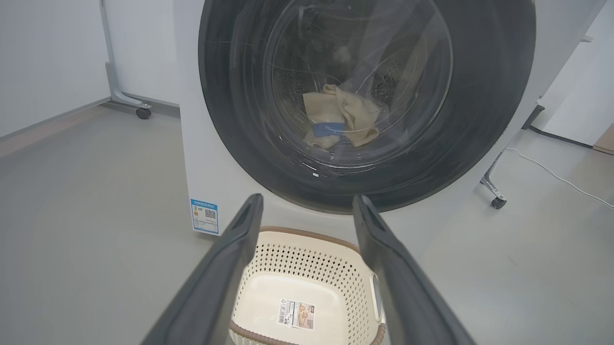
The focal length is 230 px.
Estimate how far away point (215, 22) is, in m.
0.314
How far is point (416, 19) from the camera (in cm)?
34.1
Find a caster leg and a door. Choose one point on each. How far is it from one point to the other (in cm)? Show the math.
Caster leg: pixel (139, 109), depth ~ 113.6 cm
Door: pixel (230, 95), depth ~ 38.6 cm
Gap across the image ~ 73.4 cm
Depth gap = 113.6 - 38.6 = 75.0 cm
Straight-line distance = sqrt(gap across the image**2 + depth gap**2) = sqrt(73.4**2 + 75.0**2) = 104.9 cm
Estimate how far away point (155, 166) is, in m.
0.856
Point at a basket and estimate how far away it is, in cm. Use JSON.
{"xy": [307, 258], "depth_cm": 57.2}
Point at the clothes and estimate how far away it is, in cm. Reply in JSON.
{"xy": [343, 117], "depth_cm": 50.0}
